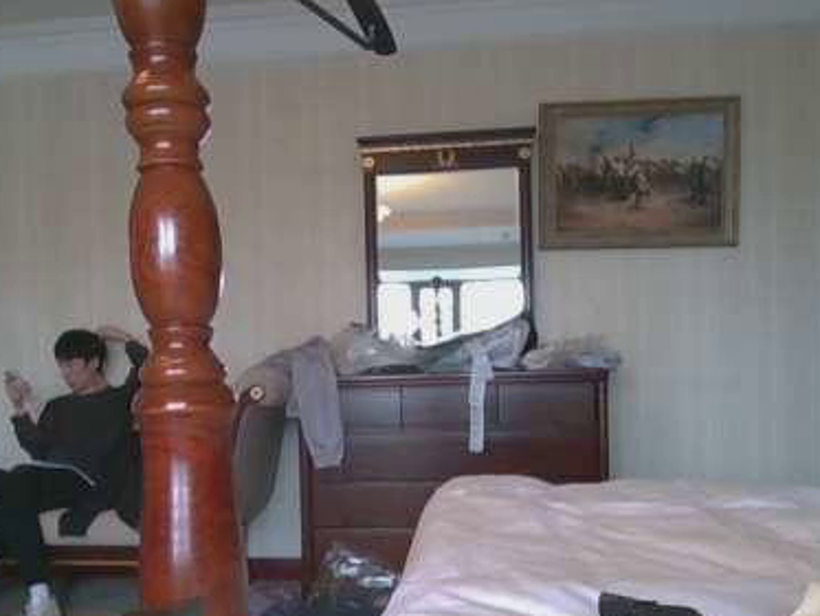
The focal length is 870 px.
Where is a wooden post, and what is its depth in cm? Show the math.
Position in the image: (190, 535)
Edge pixels: (135, 290), (219, 284)
Size in the image = √((219 − 135)² + (290 − 284)²) = 84 px
Physical size ≈ 7.0 cm
Depth = focal length × physical size ÷ size in the image = 870 × 7.0 ÷ 84 = 72.5 cm
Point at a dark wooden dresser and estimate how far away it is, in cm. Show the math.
Position in the image: (546, 414)
Edge pixels: (302, 479), (608, 467)
Size in the image = √((608 − 302)² + (479 − 467)²) = 306 px
Physical size ≈ 114.1 cm
Depth = focal length × physical size ÷ size in the image = 870 × 114.1 ÷ 306 = 324.4 cm
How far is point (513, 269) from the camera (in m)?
3.648
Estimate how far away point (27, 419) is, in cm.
380.5
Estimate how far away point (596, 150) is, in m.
3.615
